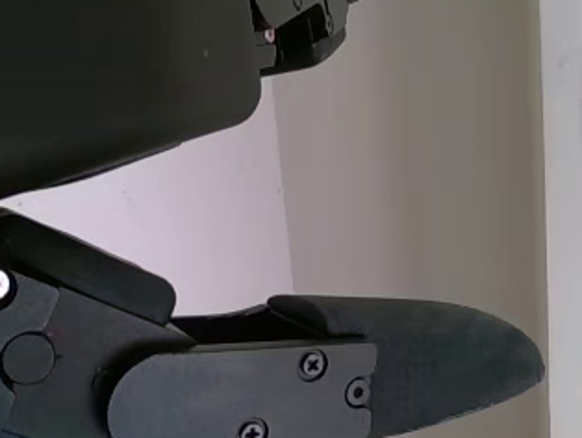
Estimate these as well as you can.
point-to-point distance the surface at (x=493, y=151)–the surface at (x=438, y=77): 66 millimetres
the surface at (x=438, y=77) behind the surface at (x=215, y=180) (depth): 84 millimetres
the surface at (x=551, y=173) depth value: 533 millimetres
